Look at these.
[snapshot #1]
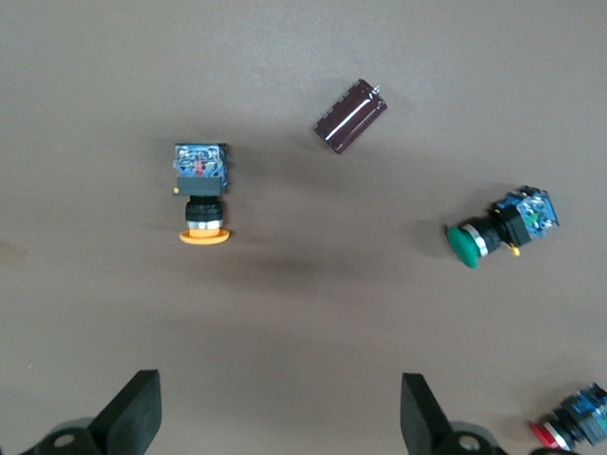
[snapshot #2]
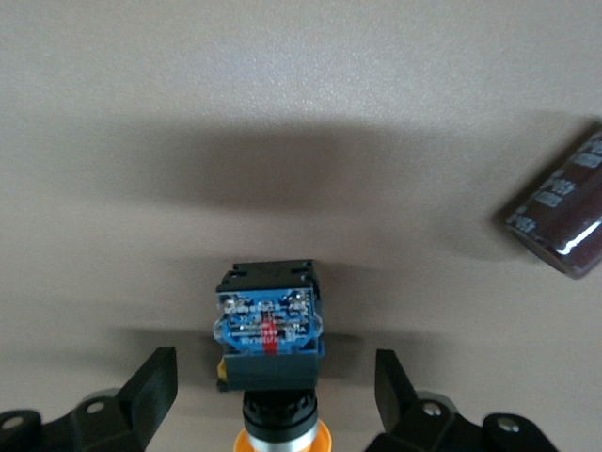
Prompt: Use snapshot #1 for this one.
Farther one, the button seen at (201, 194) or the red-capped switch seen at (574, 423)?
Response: The farther one is the red-capped switch.

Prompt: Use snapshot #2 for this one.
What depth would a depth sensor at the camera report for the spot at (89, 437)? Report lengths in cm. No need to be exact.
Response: Somewhere near 10 centimeters.

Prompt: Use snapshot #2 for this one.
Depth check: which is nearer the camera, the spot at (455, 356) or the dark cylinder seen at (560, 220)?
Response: That would be the dark cylinder seen at (560, 220).

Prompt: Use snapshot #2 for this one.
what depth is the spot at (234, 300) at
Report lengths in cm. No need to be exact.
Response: It's about 12 centimeters away.

